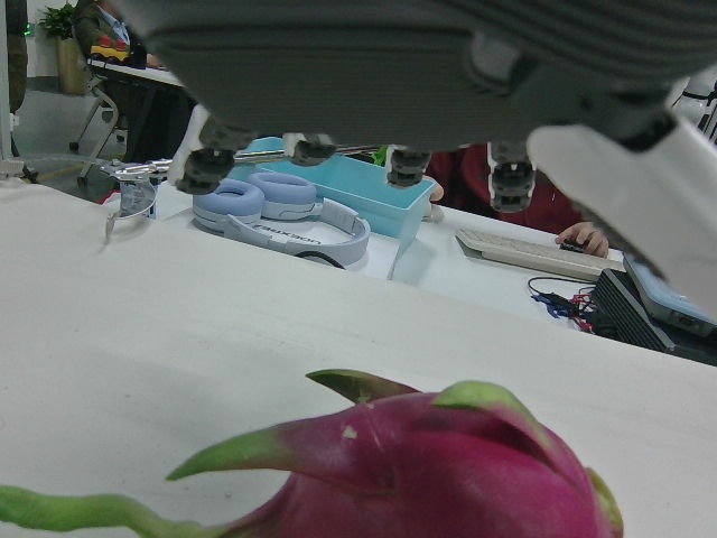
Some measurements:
For the dragon fruit at [426, 471] versus the white table at [168, 325], closer to the camera is the dragon fruit.
In camera coordinates, the blue bin at [359, 184] has a depth of 0.92m.
From the lens, the keyboard at [528, 250] is about 0.91m away.
Of the point at [598, 442] and the point at [252, 35], the one sitting further away is the point at [598, 442].
